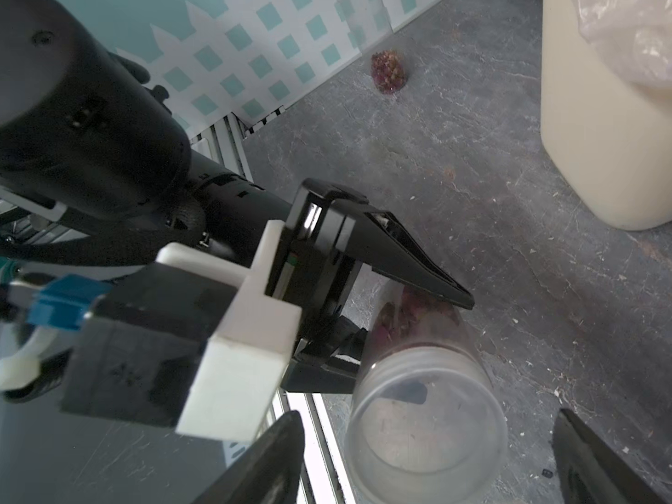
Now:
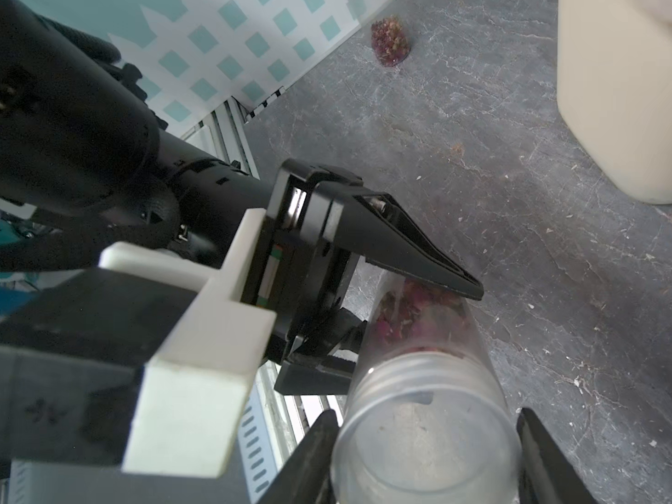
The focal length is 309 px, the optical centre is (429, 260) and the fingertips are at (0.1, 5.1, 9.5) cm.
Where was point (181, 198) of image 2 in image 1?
[206, 208]
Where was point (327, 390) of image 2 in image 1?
[330, 387]
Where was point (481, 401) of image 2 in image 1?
[478, 388]
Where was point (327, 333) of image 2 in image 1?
[329, 337]
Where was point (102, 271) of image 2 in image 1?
[162, 265]
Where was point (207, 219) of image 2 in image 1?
[227, 228]
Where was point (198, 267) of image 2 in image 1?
[236, 266]
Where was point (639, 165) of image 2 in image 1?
[613, 196]
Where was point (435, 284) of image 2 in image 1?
[432, 293]
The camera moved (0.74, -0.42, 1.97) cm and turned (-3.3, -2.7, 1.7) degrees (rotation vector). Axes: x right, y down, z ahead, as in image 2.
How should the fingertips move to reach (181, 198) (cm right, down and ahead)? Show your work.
Same point in image 1: (206, 208)
Lens distortion: small
Corrected for the turn = (206, 208) rotated by (3.3, 2.7, -1.7) degrees = (224, 198)
Disparity in x = 224 − 181 = 43 px
Pixels from centre = 224 − 429 = -205 px
Depth = (focal length × move right − pixels from centre × move ahead) ÷ disparity = (309 × 0.74 − (-205) × 1.97) ÷ 43 = (228.66 − (-403.85)) ÷ 43 = 632.51 ÷ 43 = 14.7 cm
Right of the camera ≈ -11.8 cm
Down from the camera ≈ -2.7 cm
From the fingertips = (right, down, depth) − fingertips = (-11.8, -2.7, 14.7) − (0.1, 5.1, 9.5) = (-11.9, -7.8, 5.2) cm
Is that point where the fingertips would close? no
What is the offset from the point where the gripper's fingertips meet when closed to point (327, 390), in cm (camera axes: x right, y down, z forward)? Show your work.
Same point in image 1: (330, 387)
Lens distortion: small
Corrected for the turn = (330, 387) rotated by (3.3, 2.7, -1.7) degrees = (351, 368)
Disparity in x = 351 − 327 = 24 px
Pixels from centre = 351 − 429 = -78 px
Depth = (focal length × move right − pixels from centre × move ahead) ÷ disparity = (309 × 0.74 − (-78) × 1.97) ÷ 24 = (228.66 − (-153.66)) ÷ 24 = 382.32 ÷ 24 = 15.9 cm
Right of the camera ≈ -5.3 cm
Down from the camera ≈ 6.3 cm
From the fingertips = (right, down, depth) − fingertips = (-5.3, 6.3, 15.9) − (0.1, 5.1, 9.5) = (-5.4, 1.2, 6.4) cm
Is that point where the fingertips would close? no
